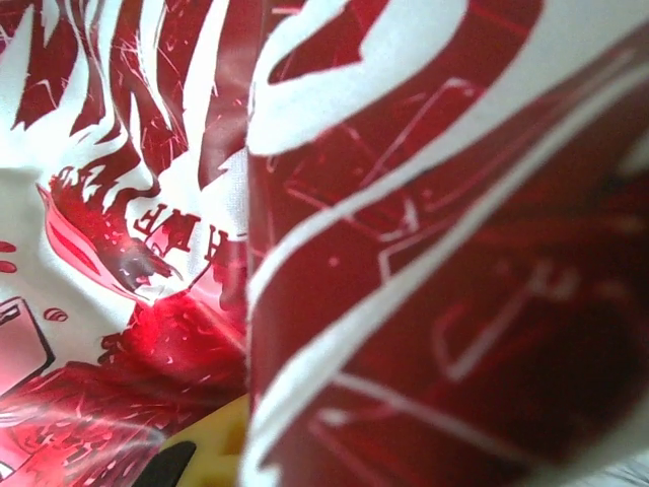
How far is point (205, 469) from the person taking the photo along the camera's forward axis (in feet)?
0.19
